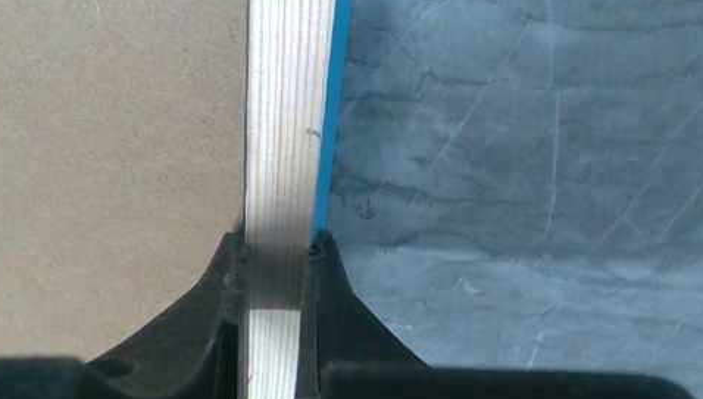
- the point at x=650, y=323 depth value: 6.2 inches.
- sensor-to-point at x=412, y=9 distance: 4.8 inches.
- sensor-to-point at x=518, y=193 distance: 5.6 inches.
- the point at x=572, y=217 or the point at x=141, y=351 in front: The point at x=141, y=351.
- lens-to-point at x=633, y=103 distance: 5.0 inches.
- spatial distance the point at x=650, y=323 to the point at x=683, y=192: 1.5 inches.
